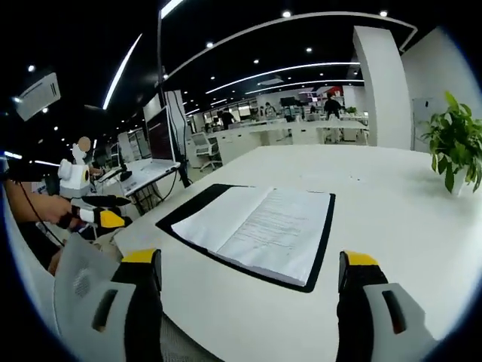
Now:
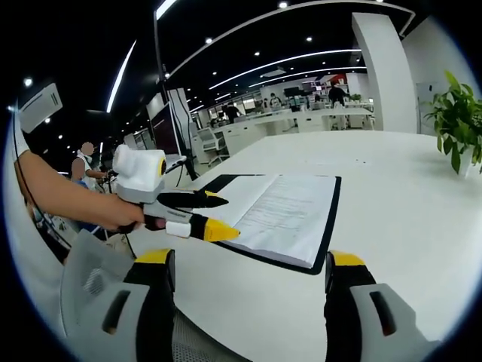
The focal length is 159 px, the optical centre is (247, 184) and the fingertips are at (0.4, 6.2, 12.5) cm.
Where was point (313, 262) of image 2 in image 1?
[306, 281]
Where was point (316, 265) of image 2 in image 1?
[309, 283]
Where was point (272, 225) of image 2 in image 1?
[266, 241]
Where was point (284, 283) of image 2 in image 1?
[277, 299]
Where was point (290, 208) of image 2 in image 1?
[284, 225]
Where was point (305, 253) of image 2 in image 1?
[298, 271]
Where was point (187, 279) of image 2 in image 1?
[178, 289]
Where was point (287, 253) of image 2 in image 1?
[280, 270]
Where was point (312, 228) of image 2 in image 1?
[305, 246]
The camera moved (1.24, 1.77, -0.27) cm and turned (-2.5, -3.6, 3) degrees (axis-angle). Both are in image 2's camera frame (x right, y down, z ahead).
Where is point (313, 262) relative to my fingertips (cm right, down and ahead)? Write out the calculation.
Same point in image 1: (306, 281)
Lens distortion: too large to triangulate
Depth by eye ≈ 20.6 cm
Right of the camera ≈ 10.1 cm
Down from the camera ≈ 11.9 cm
Offset = (right, down, depth) - fingertips = (10.1, 11.9, 20.6) - (0.4, 6.2, 12.5) = (9.7, 5.7, 8.1) cm
Would the fingertips close on that exact spot? no
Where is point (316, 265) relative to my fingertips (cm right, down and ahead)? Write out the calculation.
Same point in image 1: (309, 283)
Lens distortion: too large to triangulate
Depth by eye ≈ 20.7 cm
Right of the camera ≈ 10.8 cm
Down from the camera ≈ 12.6 cm
Offset = (right, down, depth) - fingertips = (10.8, 12.6, 20.7) - (0.4, 6.2, 12.5) = (10.4, 6.4, 8.2) cm
Would the fingertips close on that exact spot? no
